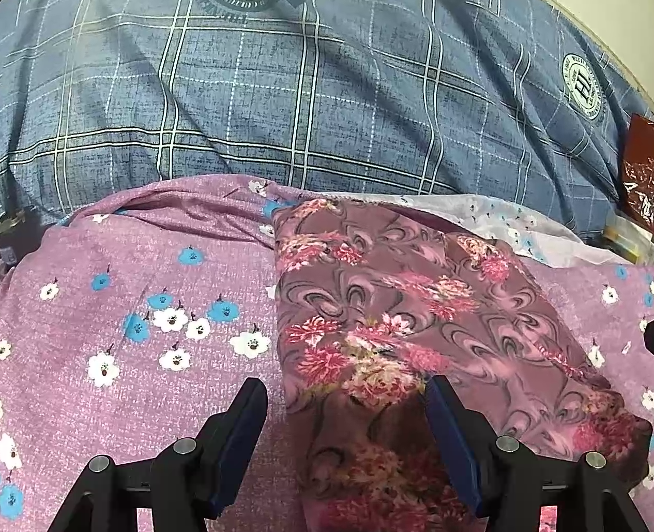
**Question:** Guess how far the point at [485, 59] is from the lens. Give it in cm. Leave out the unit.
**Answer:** 35.0

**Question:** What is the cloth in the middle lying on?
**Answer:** It is lying on a light purple fabric printed with white and blue flowers.

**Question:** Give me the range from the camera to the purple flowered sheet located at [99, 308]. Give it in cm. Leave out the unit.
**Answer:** 21.3

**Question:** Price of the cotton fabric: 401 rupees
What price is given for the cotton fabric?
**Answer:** 401 rupees

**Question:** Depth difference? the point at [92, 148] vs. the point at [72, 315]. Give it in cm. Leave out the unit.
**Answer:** 9.6

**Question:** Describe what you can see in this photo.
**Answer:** A maroon cloth with pink flowers and dark swirls lies in the middle, with blue plaid fabric behind it. Black gripper parts reach in from the bottom edge, and a shiny brown wrapper shows at the right.

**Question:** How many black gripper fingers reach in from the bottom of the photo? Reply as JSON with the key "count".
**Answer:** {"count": 2}

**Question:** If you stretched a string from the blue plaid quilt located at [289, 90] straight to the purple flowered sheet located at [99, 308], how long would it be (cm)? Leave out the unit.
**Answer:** 29.8

